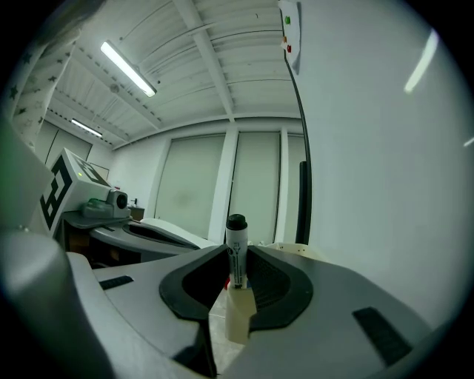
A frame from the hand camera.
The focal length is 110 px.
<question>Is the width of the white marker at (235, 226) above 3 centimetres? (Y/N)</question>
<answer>N.</answer>
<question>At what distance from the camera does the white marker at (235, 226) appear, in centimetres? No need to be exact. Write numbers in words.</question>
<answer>Eight centimetres.</answer>
